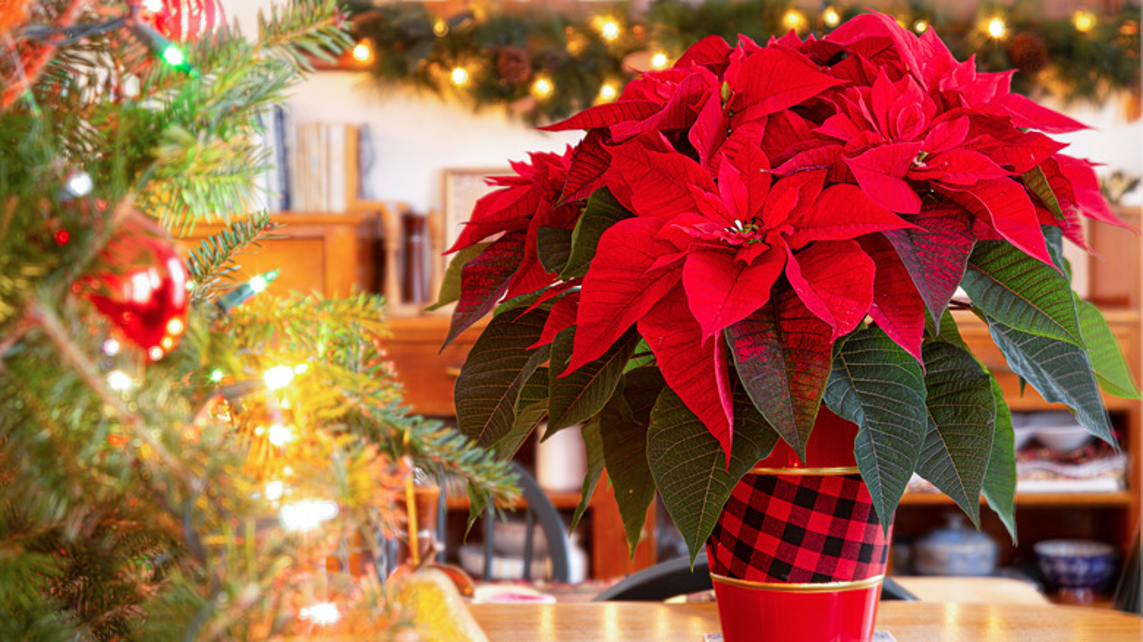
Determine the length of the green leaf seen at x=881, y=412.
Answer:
Approximately 0.125 m.
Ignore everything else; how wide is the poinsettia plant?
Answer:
Approximately 0.424 m.
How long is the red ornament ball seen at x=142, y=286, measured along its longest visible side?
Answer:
Approximately 0.066 m.
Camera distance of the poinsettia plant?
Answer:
Approximately 0.850 m.
